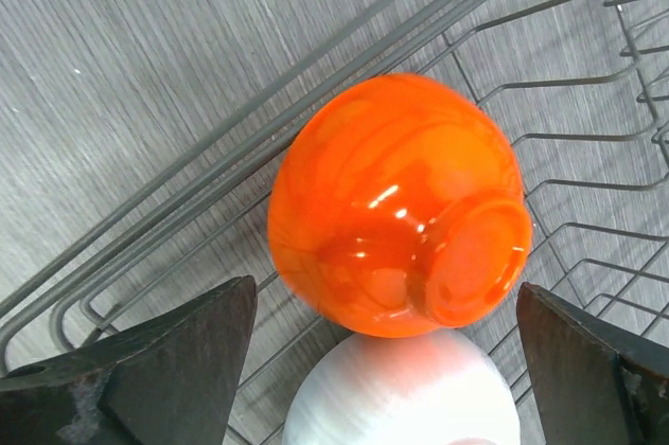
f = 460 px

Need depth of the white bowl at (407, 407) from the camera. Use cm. Around 18.3 centimeters.
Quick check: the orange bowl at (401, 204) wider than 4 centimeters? Yes.
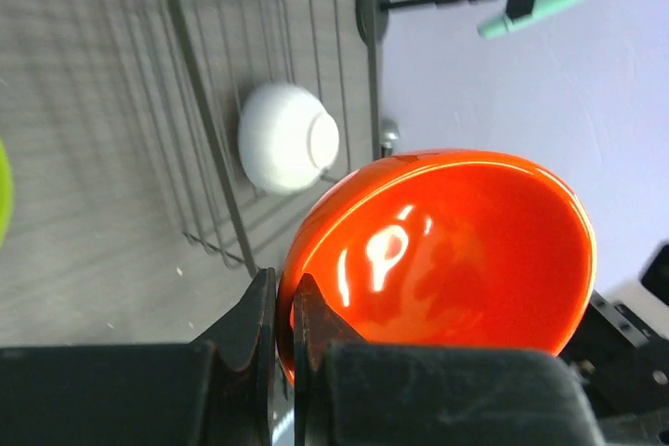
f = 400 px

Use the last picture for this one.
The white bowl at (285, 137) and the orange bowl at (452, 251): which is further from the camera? The white bowl.
